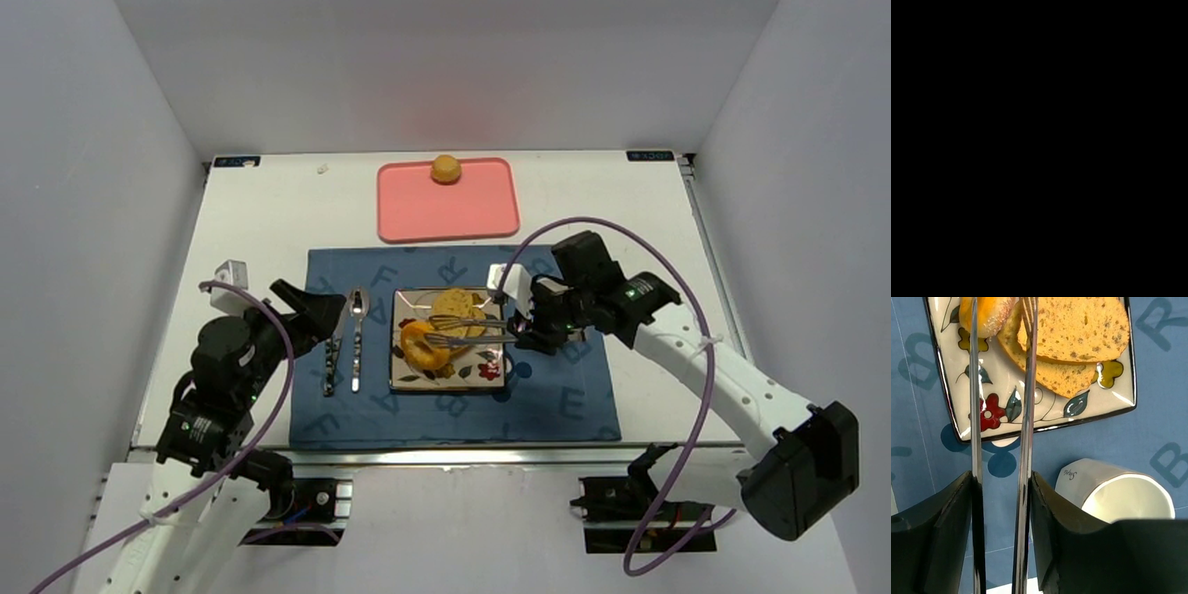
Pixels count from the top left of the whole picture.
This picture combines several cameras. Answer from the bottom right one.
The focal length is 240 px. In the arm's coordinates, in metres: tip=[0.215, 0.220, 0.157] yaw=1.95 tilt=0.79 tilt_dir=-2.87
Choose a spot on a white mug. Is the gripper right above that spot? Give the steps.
White mug: at (1123, 495)
Spot straight below the gripper: (993, 450)
Error right in the picture: about 0.132 m
Error up in the picture: about -0.041 m
Picture right, in the arm's axes = (cos(yaw), sin(yaw)) = (cos(1.95), sin(1.95)) = (-0.370, 0.929)
Picture up, in the arm's axes = (-sin(yaw), cos(yaw)) = (-0.929, -0.370)
Move = error right * picture right + error up * picture up = 0.132 * (-0.370, 0.929) + (-0.041) * (-0.929, -0.370) = (-0.011, 0.138) m
Target = tip + move = (0.215, 0.220) + (-0.011, 0.138) = (0.204, 0.358) m
Distance to move = sqrt((-0.011)^2 + 0.138^2) = 0.138 m
Lined up (within 0.02 m)? 0.138 >= 0.02, so no
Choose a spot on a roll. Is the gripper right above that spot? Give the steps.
Roll: at (987, 312)
Spot straight below the gripper: (993, 450)
Error right in the picture: about -0.008 m
Error up in the picture: about 0.123 m
Picture right, in the arm's axes = (cos(yaw), sin(yaw)) = (cos(1.95), sin(1.95)) = (-0.370, 0.929)
Picture up, in the arm's axes = (-sin(yaw), cos(yaw)) = (-0.929, -0.370)
Move = error right * picture right + error up * picture up = -0.008 * (-0.370, 0.929) + 0.123 * (-0.929, -0.370) = (-0.111, -0.053) m
Target = tip + move = (0.215, 0.220) + (-0.111, -0.053) = (0.104, 0.167) m
Distance to move = sqrt((-0.111)^2 + (-0.053)^2) = 0.123 m
Lined up (within 0.02 m)? 0.123 >= 0.02, so no
